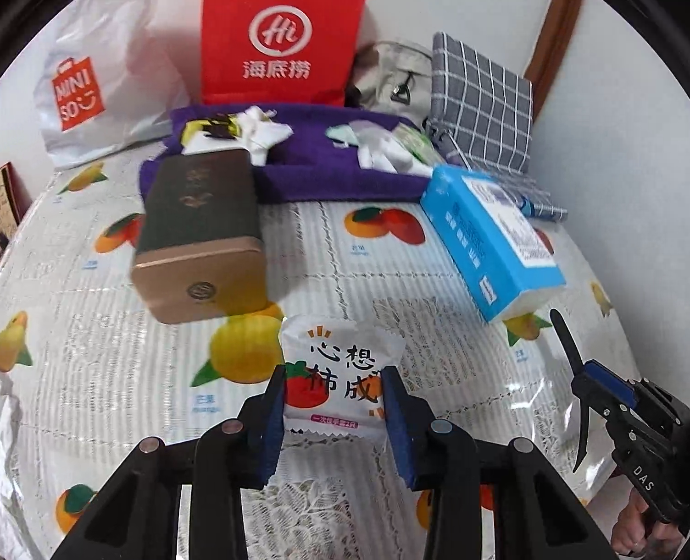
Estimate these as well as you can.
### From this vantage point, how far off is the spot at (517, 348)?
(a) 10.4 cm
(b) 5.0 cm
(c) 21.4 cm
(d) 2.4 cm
c

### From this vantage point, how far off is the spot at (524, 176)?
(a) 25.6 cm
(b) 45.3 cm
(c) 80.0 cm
b

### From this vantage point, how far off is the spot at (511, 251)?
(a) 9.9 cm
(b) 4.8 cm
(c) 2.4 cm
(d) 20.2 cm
d

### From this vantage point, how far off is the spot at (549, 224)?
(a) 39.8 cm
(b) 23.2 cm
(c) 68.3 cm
a

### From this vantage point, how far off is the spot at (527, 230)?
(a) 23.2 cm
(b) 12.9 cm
a

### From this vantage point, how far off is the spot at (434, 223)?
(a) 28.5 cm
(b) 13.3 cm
a

